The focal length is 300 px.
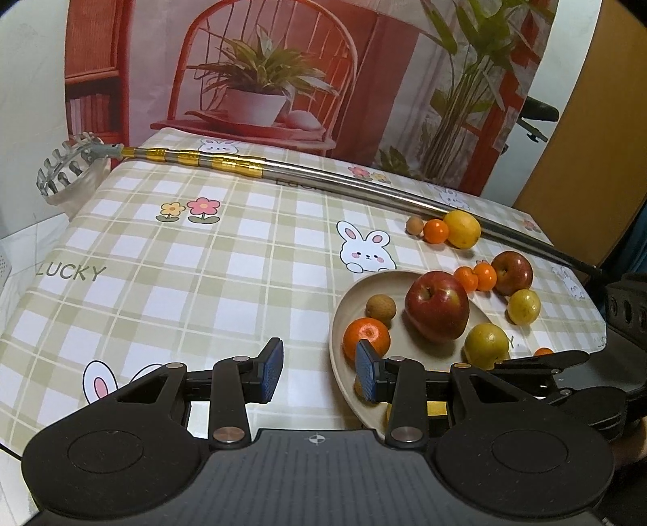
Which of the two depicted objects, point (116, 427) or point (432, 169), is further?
point (432, 169)

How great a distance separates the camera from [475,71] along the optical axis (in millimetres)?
616

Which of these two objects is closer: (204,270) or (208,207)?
(204,270)

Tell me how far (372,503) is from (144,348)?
24.2cm

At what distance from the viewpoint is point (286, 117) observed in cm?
70.7

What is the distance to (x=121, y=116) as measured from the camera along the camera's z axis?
2.057 feet

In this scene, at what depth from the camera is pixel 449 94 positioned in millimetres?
671

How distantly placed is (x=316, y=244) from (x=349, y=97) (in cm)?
52.5

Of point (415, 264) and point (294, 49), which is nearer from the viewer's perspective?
point (415, 264)

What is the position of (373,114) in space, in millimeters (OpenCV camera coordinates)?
(153, -422, 719)

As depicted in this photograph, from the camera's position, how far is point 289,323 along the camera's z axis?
281 mm

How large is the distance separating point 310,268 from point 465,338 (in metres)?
0.188

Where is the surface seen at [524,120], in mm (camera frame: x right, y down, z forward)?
(860, -630, 906)

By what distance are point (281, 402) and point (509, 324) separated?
12.86 inches

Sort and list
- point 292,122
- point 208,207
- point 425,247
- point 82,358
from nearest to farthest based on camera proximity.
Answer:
point 82,358, point 208,207, point 425,247, point 292,122

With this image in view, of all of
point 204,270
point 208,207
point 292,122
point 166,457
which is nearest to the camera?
point 166,457

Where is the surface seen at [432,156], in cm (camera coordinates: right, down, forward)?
(35.1, -35.0, 81.5)

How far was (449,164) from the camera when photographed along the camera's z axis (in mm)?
831

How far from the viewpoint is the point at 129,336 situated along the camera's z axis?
22.7cm

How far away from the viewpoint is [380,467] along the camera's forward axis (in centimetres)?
5.0

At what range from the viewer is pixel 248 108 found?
67.7 cm

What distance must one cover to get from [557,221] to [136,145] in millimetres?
1217

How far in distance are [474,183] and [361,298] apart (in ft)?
2.729
